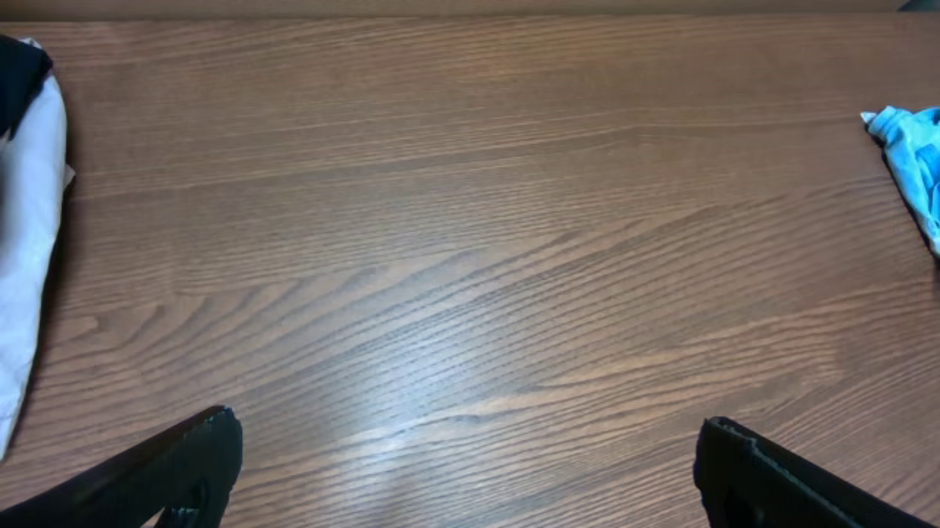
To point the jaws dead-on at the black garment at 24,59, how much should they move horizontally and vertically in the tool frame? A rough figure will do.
0.30 m left and 0.06 m up
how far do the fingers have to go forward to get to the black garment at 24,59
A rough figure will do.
around 0.27 m
